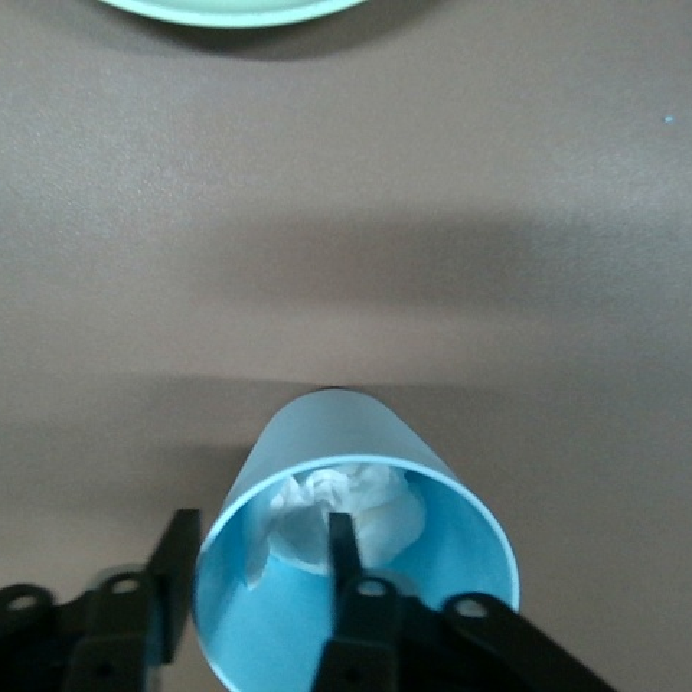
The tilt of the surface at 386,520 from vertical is 81 deg.
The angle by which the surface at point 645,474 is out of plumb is 90 deg.
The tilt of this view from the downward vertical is 14 deg.
